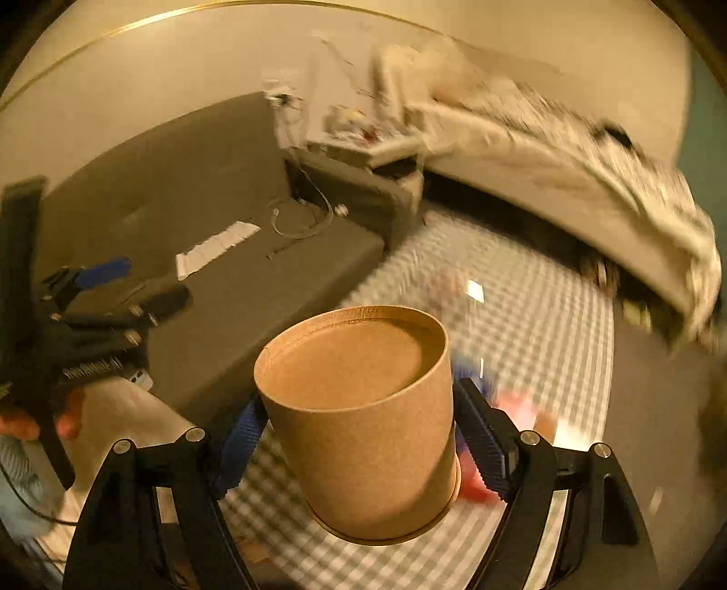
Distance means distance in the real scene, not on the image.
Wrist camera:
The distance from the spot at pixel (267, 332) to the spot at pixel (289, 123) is 93.4 cm.
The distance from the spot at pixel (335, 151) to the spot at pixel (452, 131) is 63.8 cm.
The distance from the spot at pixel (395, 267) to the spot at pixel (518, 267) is 21.8 cm.
